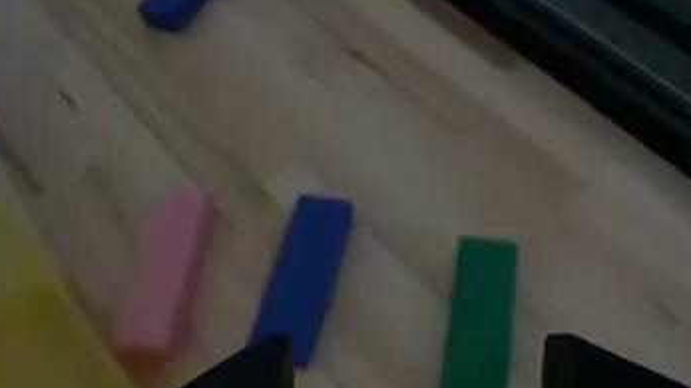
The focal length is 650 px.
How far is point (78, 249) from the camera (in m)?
0.30
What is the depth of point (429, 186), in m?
0.31
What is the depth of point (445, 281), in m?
0.28
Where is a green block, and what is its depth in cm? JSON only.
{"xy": [476, 323], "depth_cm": 25.8}
